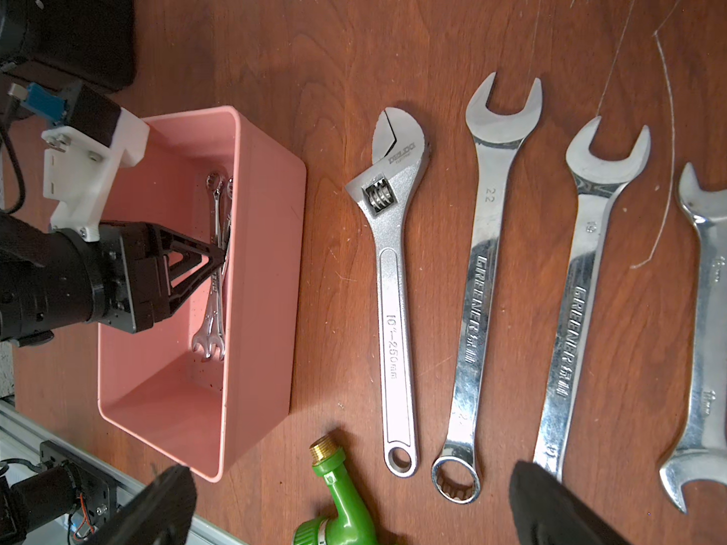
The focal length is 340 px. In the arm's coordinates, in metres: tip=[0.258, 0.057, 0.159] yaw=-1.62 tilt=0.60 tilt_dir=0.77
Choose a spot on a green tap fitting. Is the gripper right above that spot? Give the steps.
Green tap fitting: pixel (328, 540)
Going straight down, the gripper lands at: (455, 366)
Gap right in the picture ≈ -0.090 m
Gap up in the picture ≈ -0.134 m
Picture right, in the arm's axes = (cos(yaw), sin(yaw)) = (cos(-1.62), sin(-1.62)) = (-0.049, -0.999)
Picture up, in the arm's axes = (-sin(yaw), cos(yaw)) = (0.999, -0.049)
Move = gap right × picture right + gap up × picture up = -0.090 × (-0.049, -0.999) + (-0.134) × (0.999, -0.049) = (-0.129, 0.096) m
Goal = tip + move = (0.258, 0.057) + (-0.129, 0.096) = (0.129, 0.153) m
Length of the move = √((-0.129)² + 0.096²) = 0.161 m
Lined up (within 0.02 m)? 0.161 ≥ 0.02, so no
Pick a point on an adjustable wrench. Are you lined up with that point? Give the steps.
Adjustable wrench: pixel (382, 188)
Going straight down, the gripper lands at: (455, 366)
Gap right in the picture ≈ -0.053 m
Gap up in the picture ≈ 0.112 m
Picture right, in the arm's axes = (cos(yaw), sin(yaw)) = (cos(-1.62), sin(-1.62)) = (-0.049, -0.999)
Picture up, in the arm's axes = (-sin(yaw), cos(yaw)) = (0.999, -0.049)
Move = gap right × picture right + gap up × picture up = -0.053 × (-0.049, -0.999) + 0.112 × (0.999, -0.049) = (0.114, 0.047) m
Goal = tip + move = (0.258, 0.057) + (0.114, 0.047) = (0.372, 0.104) m
Length of the move = √(0.114² + 0.047²) = 0.123 m
Lined up (within 0.02 m)? 0.123 ≥ 0.02, so no
